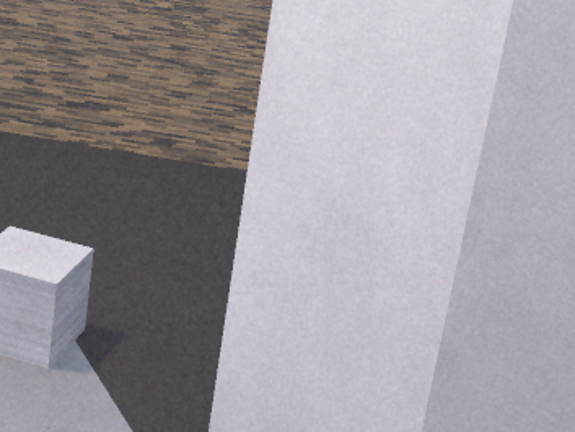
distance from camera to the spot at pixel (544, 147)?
52.2 cm

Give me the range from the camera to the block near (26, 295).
82.3 cm

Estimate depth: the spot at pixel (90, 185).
105.6 cm

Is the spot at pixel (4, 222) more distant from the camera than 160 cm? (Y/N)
N

